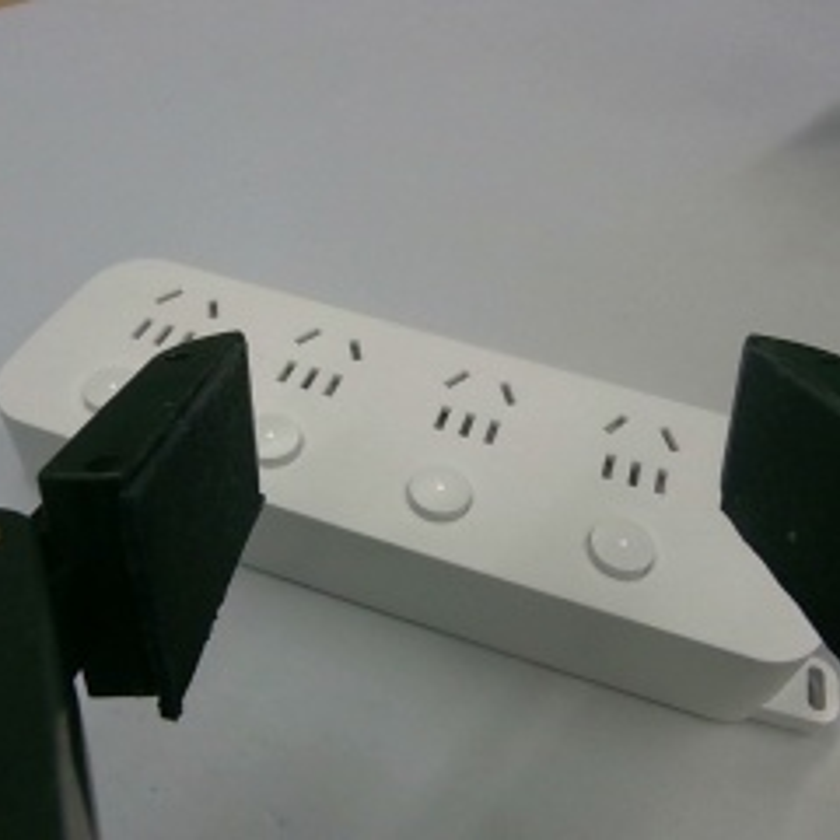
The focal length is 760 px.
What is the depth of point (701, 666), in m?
0.161
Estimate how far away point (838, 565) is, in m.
0.087
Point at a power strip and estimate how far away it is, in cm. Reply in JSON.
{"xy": [488, 484], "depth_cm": 17.8}
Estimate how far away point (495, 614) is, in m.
0.172
